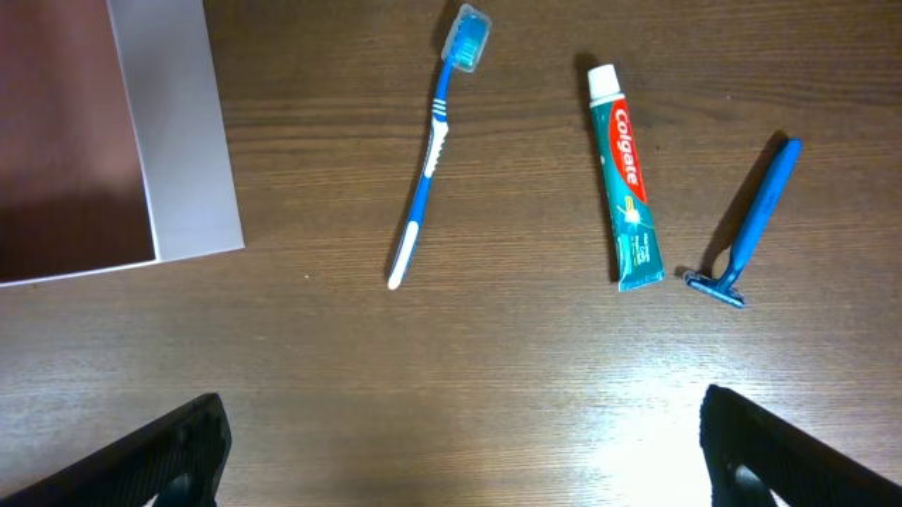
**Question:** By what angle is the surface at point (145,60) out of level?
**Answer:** about 90 degrees

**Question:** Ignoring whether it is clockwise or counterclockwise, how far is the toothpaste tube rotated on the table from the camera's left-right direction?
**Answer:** about 78 degrees

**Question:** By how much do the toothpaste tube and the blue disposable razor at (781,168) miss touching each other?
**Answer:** about 12 mm

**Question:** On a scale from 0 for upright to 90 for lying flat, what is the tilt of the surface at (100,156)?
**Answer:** about 90 degrees

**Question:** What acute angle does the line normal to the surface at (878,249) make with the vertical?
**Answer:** about 0 degrees

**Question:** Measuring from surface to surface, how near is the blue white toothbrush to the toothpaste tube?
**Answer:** about 68 mm

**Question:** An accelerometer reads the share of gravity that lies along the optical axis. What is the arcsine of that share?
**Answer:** about 84 degrees

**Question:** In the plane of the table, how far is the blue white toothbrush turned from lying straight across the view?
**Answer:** about 71 degrees

